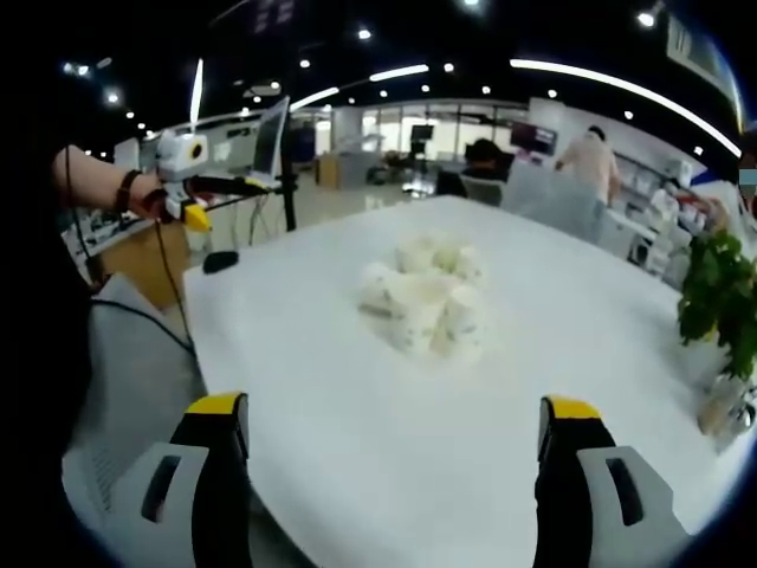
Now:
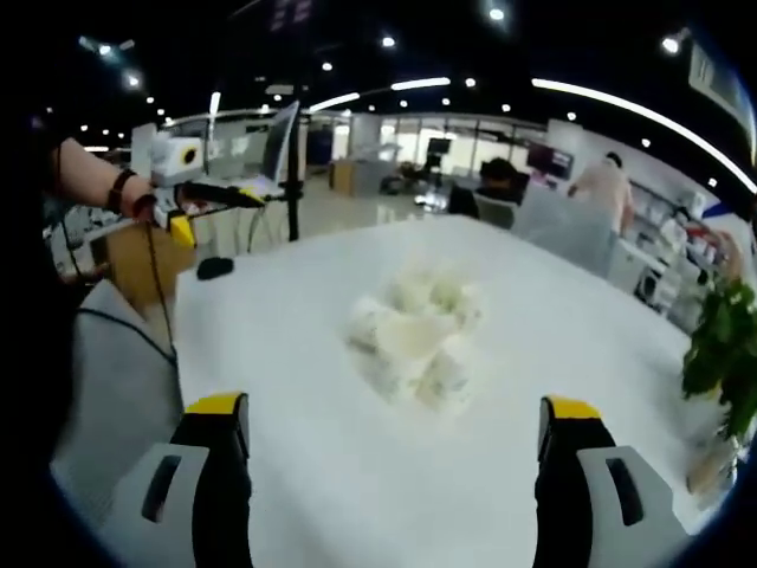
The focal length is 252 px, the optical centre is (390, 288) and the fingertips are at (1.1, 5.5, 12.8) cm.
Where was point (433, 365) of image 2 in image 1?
[445, 313]
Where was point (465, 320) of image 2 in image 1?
[466, 278]
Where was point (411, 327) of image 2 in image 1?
[419, 284]
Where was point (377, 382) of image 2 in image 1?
[392, 338]
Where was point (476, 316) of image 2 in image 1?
[476, 275]
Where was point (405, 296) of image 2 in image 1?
[409, 261]
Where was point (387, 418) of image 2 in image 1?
[401, 372]
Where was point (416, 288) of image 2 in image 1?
[419, 254]
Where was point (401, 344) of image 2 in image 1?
[414, 294]
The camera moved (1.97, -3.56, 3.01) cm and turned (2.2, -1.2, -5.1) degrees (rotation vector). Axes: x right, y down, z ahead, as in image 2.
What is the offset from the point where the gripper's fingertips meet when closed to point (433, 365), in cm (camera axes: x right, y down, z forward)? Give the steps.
In image 1: (445, 313)
Lens distortion: too large to triangulate
Depth ≈ 26.2 cm
Right of the camera ≈ 4.6 cm
Down from the camera ≈ 8.3 cm
From the fingertips = (right, down, depth) - fingertips = (4.6, 8.3, 26.2) - (1.1, 5.5, 12.8) = (3.5, 2.8, 13.4) cm
Between the fingers? no
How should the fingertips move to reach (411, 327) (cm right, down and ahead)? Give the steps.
In image 1: (419, 284)
Lens distortion: small
Corrected for the turn = (419, 284) rotated by (-2.2, 1.2, 5.1) degrees = (424, 297)
Disparity in y = 297 - 327 = -30 px
Pixels from centre = 297 - 288 = 9 px
Depth = (focal length · move down - pixels from centre · move ahead) / disparity = (252 · (-3.56) - 9 · 3.01) / (-30) = (-897.12 - 27.09) / (-30) = -924.21 / (-30) = 30.8 cm
Right of the camera = (x - centre x) · depth / focal length = (411 - 390) · 30.8 / 252 = 2.6 cm
Down from the camera = (y - centre y) · depth / focal length = (327 - 288) · 30.8 / 252 = 4.8 cm
From the fingertips = (right, down, depth) - fingertips = (2.6, 4.8, 30.8) - (1.1, 5.5, 12.8) = (1.5, -0.7, 18.0) cm
Between the fingers? no
